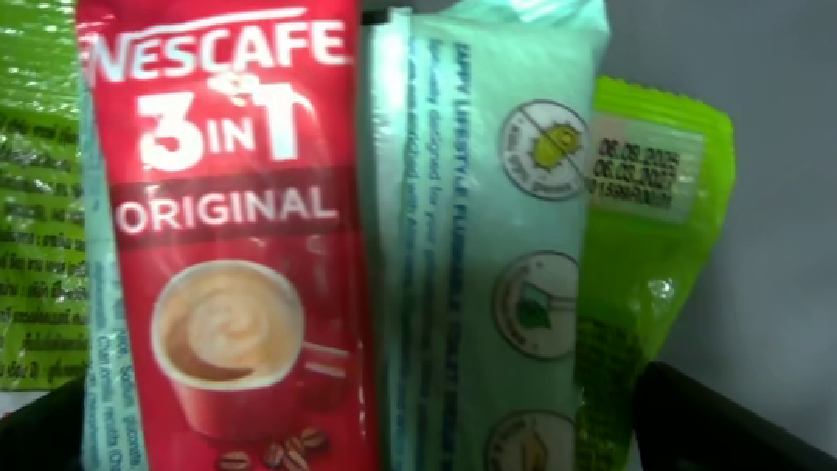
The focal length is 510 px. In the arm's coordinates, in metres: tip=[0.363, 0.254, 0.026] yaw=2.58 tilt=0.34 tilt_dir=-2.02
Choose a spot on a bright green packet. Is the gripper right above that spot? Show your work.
Bright green packet: at (2, 249)
Where the gripper would land: (380, 393)
Offset right in the picture: about -0.067 m
Offset up in the picture: about 0.028 m
Picture right, in the arm's axes = (cos(yaw), sin(yaw)) = (cos(2.58), sin(2.58)) = (-0.846, 0.533)
Picture up, in the arm's axes = (-sin(yaw), cos(yaw)) = (-0.533, -0.846)
Move = offset right * picture right + offset up * picture up = -0.067 * (-0.846, 0.533) + 0.028 * (-0.533, -0.846) = (0.042, -0.059) m
Goal = tip + move = (0.363, 0.254) + (0.042, -0.059) = (0.405, 0.195) m
Length of the move = sqrt(0.042^2 + (-0.059)^2) = 0.072 m
Lined up (within 0.02 m)? 0.072 >= 0.02, so no
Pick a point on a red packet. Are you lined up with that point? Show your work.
Red packet: at (219, 11)
Where the gripper would land: (380, 393)
Offset right in the picture: about -0.018 m
Offset up in the picture: about 0.061 m
Picture right, in the arm's axes = (cos(yaw), sin(yaw)) = (cos(2.58), sin(2.58)) = (-0.846, 0.533)
Picture up, in the arm's axes = (-sin(yaw), cos(yaw)) = (-0.533, -0.846)
Move = offset right * picture right + offset up * picture up = -0.018 * (-0.846, 0.533) + 0.061 * (-0.533, -0.846) = (-0.017, -0.061) m
Goal = tip + move = (0.363, 0.254) + (-0.017, -0.061) = (0.346, 0.193) m
Length of the move = sqrt((-0.017)^2 + (-0.061)^2) = 0.063 m
Lined up (within 0.02 m)? 0.063 >= 0.02, so no
